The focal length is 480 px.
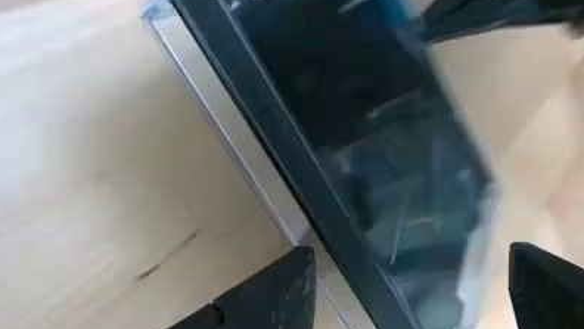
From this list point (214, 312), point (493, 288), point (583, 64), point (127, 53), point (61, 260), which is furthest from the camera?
point (583, 64)

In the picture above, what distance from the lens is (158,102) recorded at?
6.12 inches

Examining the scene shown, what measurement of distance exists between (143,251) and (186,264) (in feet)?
0.045

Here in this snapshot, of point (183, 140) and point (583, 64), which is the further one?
point (583, 64)

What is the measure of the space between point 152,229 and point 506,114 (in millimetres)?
227

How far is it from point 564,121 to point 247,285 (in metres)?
0.332

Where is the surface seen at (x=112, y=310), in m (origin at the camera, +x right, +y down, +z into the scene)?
(-0.048, 0.040, 0.136)

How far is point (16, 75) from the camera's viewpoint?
0.135m

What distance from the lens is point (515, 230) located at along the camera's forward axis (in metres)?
0.263

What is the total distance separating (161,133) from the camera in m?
0.154

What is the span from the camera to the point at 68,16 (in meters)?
0.145

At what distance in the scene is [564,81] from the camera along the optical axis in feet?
1.138

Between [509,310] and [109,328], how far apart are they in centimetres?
20.3

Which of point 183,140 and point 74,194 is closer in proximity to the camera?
point 74,194

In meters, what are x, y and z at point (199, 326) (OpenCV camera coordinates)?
(-0.013, 0.023, 0.068)

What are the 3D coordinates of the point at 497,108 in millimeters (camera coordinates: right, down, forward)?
(125, -34, 279)

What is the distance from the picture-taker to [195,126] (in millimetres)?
161

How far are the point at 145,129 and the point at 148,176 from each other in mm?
14

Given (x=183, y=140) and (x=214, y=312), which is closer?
(x=214, y=312)

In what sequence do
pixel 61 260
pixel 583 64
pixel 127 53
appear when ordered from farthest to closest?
pixel 583 64 → pixel 127 53 → pixel 61 260

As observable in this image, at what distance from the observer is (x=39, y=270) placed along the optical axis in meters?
0.128

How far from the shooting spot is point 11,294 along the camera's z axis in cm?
12.4

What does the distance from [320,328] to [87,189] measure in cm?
9.1
